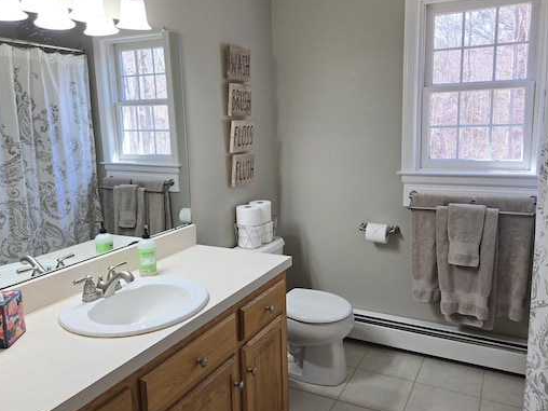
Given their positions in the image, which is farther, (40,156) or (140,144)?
(140,144)

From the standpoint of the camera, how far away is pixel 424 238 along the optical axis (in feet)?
8.39

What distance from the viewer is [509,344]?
2.49 m

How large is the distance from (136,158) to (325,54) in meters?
1.42

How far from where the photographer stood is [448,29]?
97.5 inches

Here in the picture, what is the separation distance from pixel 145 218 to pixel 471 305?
71.0 inches

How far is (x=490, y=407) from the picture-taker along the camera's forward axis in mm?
2251

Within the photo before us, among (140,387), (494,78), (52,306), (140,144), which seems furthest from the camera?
(494,78)

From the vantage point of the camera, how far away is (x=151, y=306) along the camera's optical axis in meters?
1.67

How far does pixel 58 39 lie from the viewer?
161cm

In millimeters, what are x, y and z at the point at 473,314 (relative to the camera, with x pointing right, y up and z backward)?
(1103, -602, -2452)

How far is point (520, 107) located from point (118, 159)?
6.83ft

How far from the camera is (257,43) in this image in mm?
2744

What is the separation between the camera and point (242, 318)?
166cm

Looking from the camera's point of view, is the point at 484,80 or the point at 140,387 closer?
the point at 140,387

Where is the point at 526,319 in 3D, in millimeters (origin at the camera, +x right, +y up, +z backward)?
(1425, -643, -2487)

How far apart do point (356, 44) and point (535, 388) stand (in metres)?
1.99

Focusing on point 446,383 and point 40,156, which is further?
point 446,383

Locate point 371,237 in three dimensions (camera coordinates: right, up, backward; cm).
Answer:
(60, -20, -273)

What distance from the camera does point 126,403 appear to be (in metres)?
1.19

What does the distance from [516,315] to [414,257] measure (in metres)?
0.60

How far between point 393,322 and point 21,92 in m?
2.33

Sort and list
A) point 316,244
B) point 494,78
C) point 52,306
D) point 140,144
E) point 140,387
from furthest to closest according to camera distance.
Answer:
1. point 316,244
2. point 494,78
3. point 140,144
4. point 52,306
5. point 140,387
